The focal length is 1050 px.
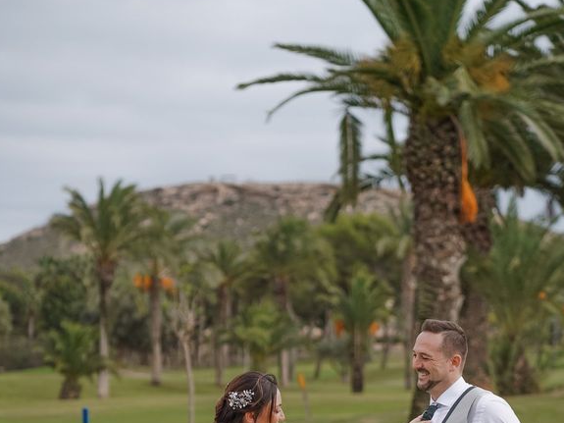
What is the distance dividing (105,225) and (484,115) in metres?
31.4

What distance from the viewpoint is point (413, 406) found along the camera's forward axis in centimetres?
2243

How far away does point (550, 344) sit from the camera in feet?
200

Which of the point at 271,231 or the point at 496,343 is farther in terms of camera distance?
the point at 271,231

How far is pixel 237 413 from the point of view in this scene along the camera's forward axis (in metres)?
4.71

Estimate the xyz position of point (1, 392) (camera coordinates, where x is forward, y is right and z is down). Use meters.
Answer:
(52.65, -14.02, 9.02)

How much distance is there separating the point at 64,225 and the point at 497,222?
89.6 ft

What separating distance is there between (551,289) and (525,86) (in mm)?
9636

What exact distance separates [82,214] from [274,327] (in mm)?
13018

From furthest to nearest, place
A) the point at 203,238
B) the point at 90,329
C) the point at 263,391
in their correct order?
the point at 203,238 > the point at 90,329 > the point at 263,391

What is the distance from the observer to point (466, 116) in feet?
66.3

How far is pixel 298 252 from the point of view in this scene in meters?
65.4

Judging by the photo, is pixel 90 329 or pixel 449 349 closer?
pixel 449 349

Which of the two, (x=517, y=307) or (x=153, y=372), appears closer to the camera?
(x=517, y=307)

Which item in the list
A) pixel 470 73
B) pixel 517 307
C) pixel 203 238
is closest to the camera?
pixel 470 73

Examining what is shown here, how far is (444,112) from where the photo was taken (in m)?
22.1

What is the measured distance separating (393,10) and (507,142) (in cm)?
411

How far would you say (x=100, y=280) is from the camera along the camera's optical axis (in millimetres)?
52229

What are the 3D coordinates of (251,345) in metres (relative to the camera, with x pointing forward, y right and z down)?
(56.90, -1.64, 7.27)

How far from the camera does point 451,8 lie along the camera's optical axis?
2092 cm

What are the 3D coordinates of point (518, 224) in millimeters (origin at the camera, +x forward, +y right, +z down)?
(29050, 6541, 353)

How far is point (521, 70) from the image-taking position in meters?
22.1

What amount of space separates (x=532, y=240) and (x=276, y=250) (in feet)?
125
